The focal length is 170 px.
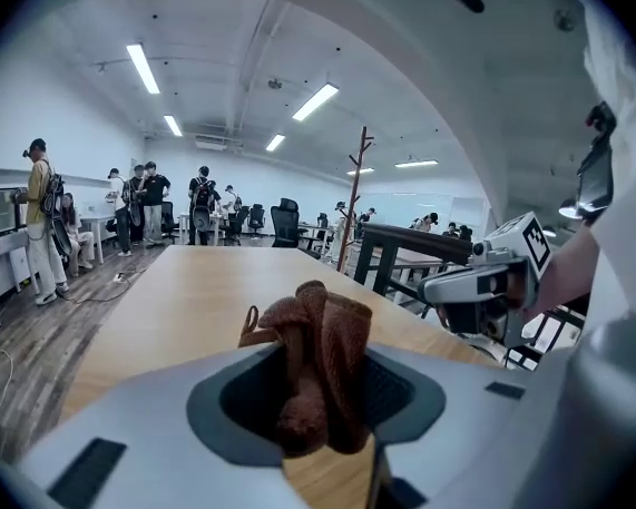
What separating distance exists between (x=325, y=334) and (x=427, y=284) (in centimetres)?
13.6

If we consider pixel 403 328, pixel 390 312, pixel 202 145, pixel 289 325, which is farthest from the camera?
pixel 202 145

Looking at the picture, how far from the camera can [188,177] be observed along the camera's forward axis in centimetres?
374.6

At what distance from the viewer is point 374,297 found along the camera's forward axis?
0.527 meters

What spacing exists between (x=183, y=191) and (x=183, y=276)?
16.333 feet

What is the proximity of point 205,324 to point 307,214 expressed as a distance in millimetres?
5405

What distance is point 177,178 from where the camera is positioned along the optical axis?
11.658 feet

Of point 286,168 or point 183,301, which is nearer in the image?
point 183,301

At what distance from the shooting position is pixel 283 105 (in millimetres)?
2815

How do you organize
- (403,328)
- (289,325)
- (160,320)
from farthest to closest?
(403,328) > (160,320) > (289,325)

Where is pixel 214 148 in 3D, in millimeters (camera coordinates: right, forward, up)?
(-2921, 3895, 3047)

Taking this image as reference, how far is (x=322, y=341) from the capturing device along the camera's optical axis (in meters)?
0.074

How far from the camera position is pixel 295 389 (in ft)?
0.240

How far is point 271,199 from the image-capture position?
193.86 inches

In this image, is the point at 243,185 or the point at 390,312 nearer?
the point at 390,312

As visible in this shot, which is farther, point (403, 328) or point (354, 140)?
point (354, 140)

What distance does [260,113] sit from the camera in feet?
10.144

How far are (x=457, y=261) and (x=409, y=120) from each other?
363.7 centimetres

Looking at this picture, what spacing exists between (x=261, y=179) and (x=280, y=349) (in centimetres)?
546.7

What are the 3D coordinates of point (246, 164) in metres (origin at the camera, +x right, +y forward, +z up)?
(-2.112, 4.474, 2.718)

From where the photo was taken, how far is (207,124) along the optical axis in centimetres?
325.1

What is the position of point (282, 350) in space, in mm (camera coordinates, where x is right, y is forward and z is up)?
(-19, 81, -51)

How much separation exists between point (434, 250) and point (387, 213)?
4.603 m
